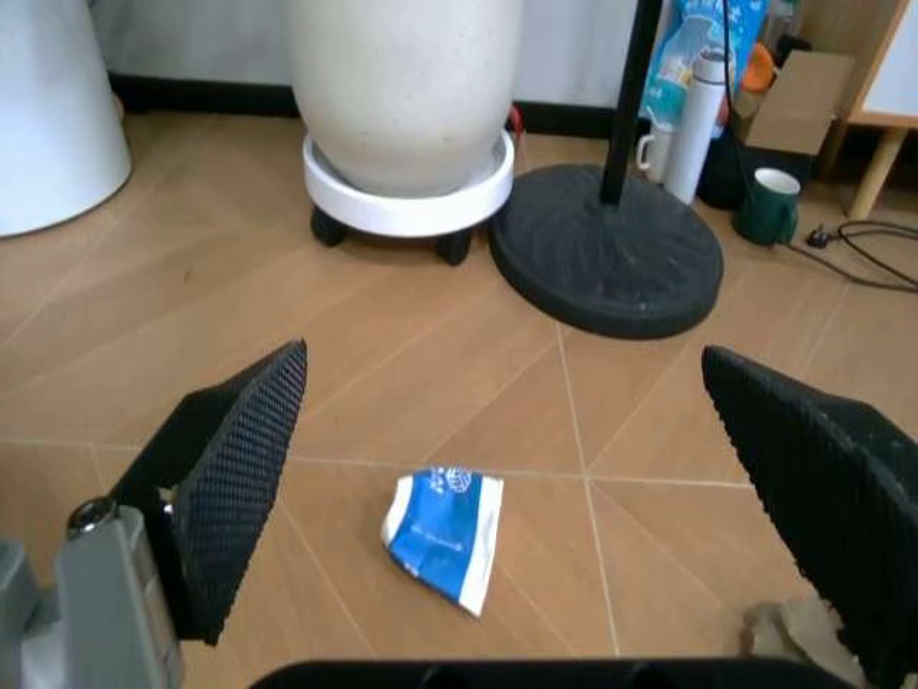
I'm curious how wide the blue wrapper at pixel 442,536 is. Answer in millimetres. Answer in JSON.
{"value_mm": 111}
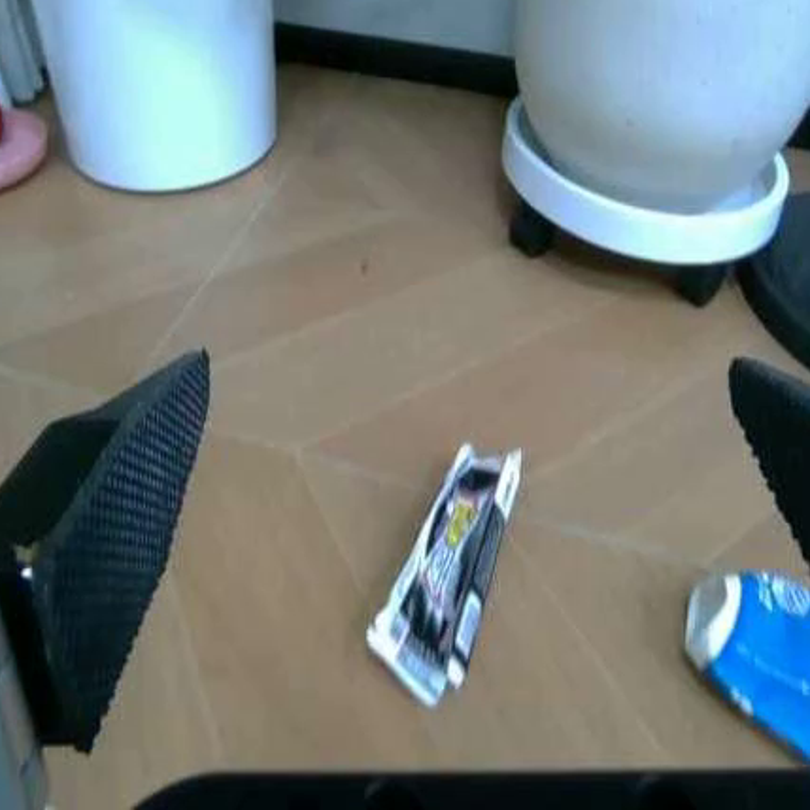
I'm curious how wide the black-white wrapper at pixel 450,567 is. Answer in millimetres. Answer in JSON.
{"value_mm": 74}
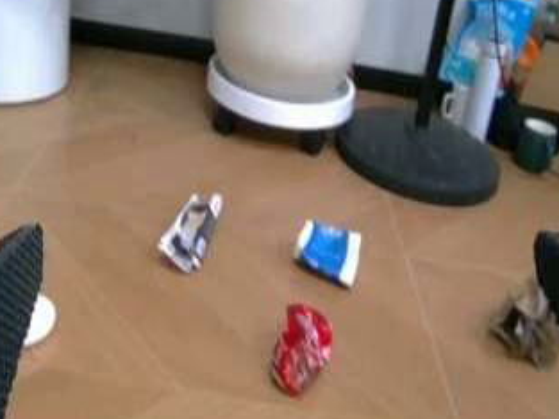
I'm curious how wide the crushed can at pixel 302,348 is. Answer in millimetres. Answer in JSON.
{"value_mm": 82}
